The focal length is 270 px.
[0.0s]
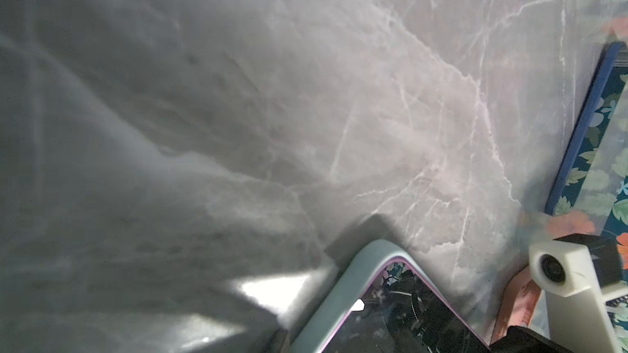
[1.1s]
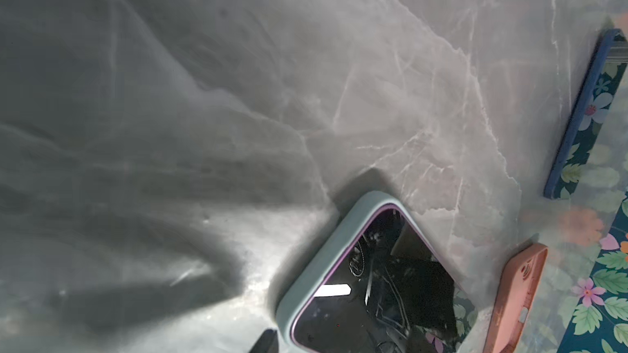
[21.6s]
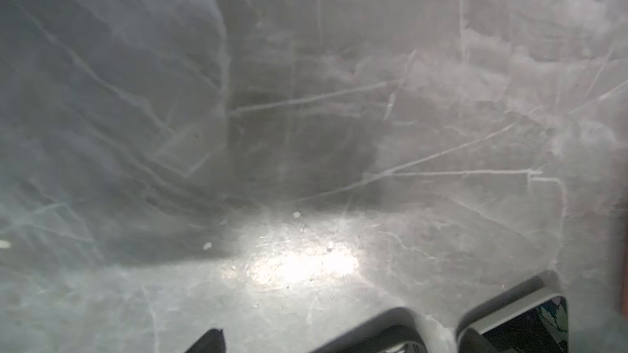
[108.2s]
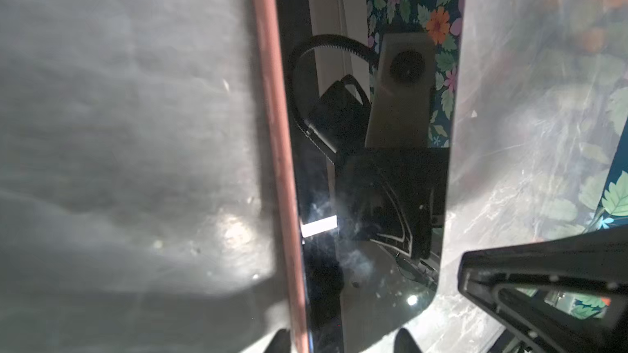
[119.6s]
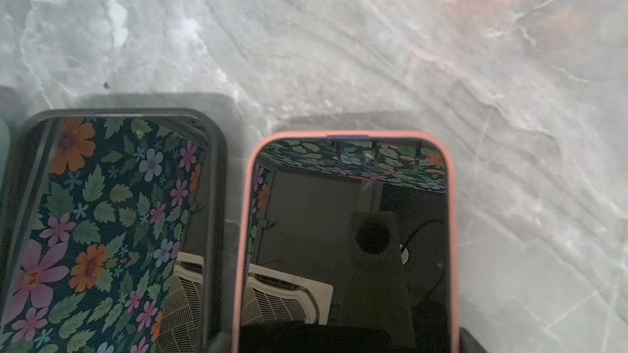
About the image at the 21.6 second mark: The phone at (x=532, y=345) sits 14.6 cm from the gripper's fingertips.
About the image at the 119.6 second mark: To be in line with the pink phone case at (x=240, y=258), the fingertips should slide 3.5 cm left.
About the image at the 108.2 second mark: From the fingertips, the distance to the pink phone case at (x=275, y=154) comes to 6.5 cm.
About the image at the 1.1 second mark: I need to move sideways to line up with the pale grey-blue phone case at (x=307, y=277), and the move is 1.5 cm left.
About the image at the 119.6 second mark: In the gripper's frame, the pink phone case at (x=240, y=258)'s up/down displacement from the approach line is 2.5 cm up.
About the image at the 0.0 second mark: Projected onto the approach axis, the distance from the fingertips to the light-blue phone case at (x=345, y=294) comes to 1.2 cm.
